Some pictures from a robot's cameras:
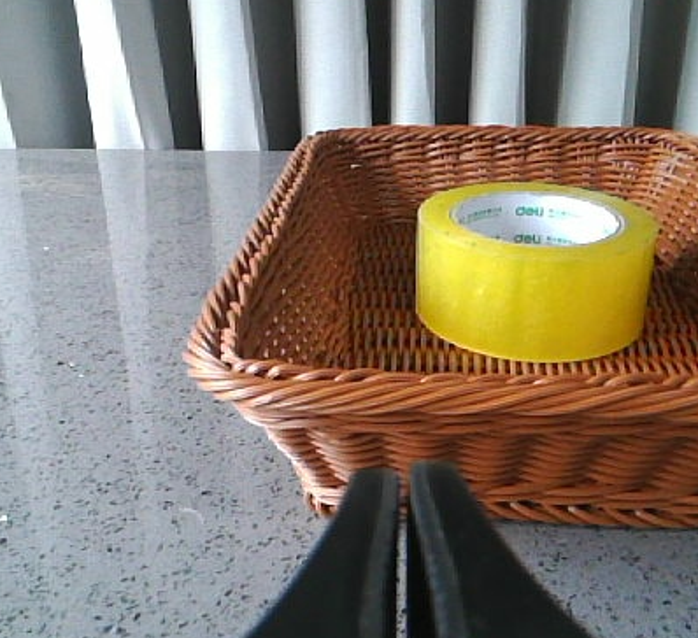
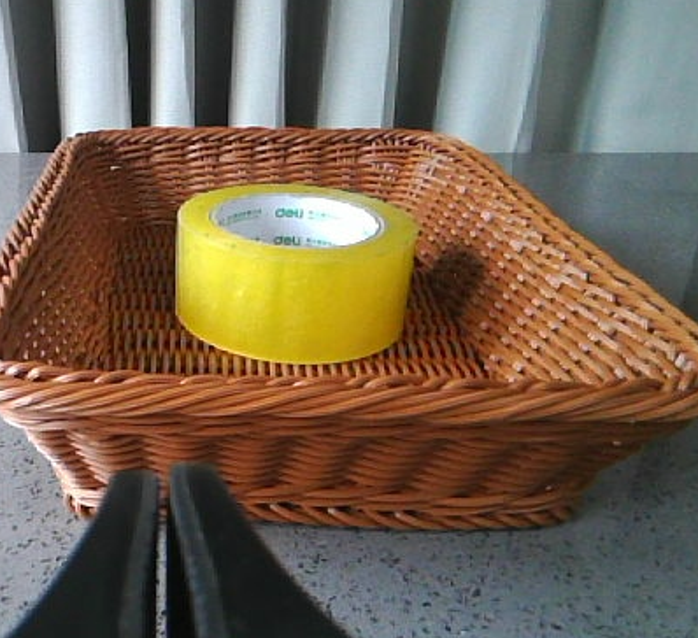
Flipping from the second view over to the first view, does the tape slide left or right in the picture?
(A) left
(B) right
B
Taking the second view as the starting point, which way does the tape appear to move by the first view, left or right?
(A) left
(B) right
B
